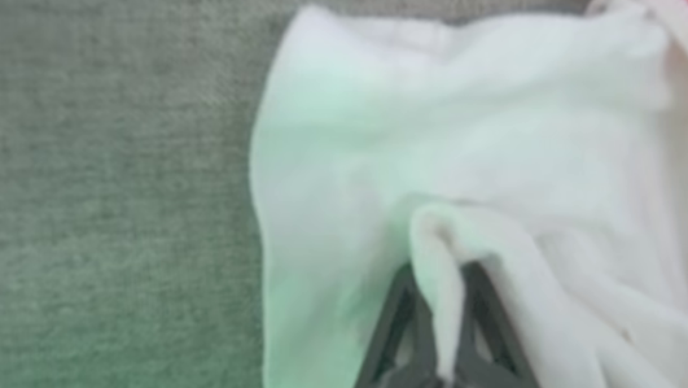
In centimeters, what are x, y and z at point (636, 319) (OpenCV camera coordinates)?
(4.4, 1.9, 9.1)

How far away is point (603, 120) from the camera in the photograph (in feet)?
0.304

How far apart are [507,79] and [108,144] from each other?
0.056 m

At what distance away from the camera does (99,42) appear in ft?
0.304

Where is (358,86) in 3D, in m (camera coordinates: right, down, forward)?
(0.002, -0.015, 0.089)

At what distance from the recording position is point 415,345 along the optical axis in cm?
7.8

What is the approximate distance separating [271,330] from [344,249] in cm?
1.5

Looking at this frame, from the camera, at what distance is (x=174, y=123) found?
0.303ft

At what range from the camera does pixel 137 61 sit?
93mm

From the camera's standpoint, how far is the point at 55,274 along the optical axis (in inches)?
3.57

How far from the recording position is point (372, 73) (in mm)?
89

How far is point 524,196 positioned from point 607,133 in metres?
0.017

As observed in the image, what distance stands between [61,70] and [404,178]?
49 millimetres

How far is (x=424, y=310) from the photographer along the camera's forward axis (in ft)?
0.266

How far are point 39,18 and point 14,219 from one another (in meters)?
0.027

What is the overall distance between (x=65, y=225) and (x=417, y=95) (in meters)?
0.050

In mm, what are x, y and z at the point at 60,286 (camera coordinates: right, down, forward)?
(-37, 12, 91)

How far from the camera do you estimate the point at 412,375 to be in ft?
0.240
